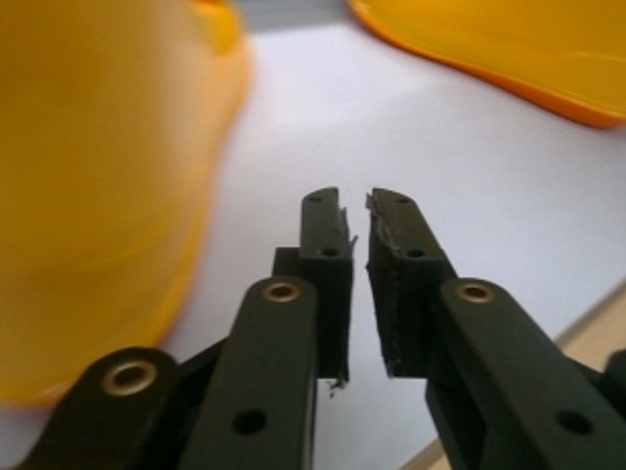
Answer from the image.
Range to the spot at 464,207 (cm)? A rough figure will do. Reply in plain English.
Seen from the camera, the spot at 464,207 lies at a depth of 21 centimetres.
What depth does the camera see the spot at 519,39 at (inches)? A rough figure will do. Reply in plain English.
The range from the camera to the spot at 519,39 is 11 inches.
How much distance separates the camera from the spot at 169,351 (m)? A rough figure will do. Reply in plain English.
The spot at 169,351 appears at a camera distance of 0.13 metres.
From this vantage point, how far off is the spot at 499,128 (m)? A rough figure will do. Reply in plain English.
The spot at 499,128 lies at roughly 0.25 metres from the camera.
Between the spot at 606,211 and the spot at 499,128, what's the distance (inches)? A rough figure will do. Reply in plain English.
Between the spot at 606,211 and the spot at 499,128, the distance is 3 inches.
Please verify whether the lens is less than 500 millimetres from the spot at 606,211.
yes
